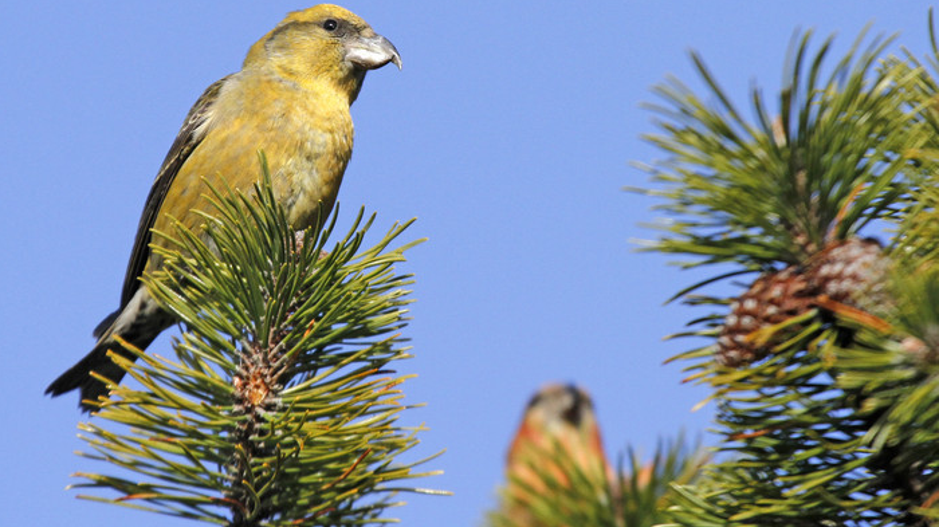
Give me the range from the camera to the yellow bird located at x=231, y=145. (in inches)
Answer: 18.8 inches.
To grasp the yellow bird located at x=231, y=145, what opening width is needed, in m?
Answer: 0.054 metres.
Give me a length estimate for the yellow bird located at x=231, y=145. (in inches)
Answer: 6.3 inches.
